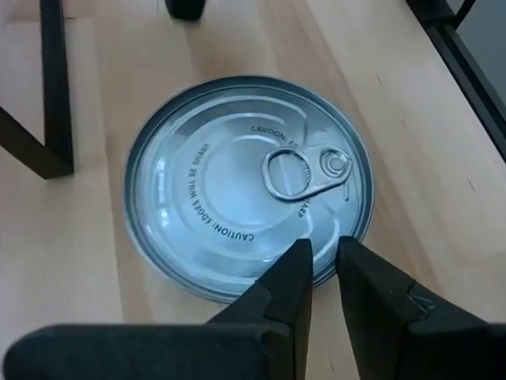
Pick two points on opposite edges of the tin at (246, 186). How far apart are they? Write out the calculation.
Actual size ~ 8.5 cm
Edges: (125, 211), (370, 162)
Apparent size = sqrt((370 - 125)**2 + (211 - 162)**2) = 250 px
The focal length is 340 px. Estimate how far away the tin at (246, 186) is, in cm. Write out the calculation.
Depth = focal length * actual size / apparent size = 340 * 8.5 / 250 = 11.6 cm
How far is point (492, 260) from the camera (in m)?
0.145
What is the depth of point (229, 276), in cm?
10.5
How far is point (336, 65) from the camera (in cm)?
17.9
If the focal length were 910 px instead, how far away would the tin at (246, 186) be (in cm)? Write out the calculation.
Depth = focal length * actual size / apparent size = 910 * 8.5 / 250 = 30.9 cm
